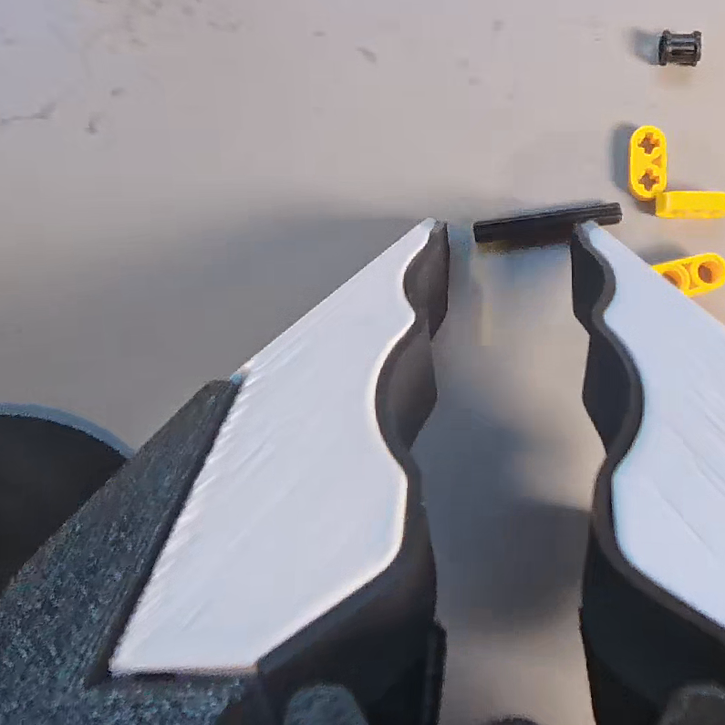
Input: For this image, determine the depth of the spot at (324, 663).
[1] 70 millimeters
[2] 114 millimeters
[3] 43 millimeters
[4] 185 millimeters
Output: 1
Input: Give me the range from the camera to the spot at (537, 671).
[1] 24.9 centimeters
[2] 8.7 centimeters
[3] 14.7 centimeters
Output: 3
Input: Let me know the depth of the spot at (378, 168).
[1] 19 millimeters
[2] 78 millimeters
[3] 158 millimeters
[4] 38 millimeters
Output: 3
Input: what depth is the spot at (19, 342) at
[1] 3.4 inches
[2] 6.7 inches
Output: 2
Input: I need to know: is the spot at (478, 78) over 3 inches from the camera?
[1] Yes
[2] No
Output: 1
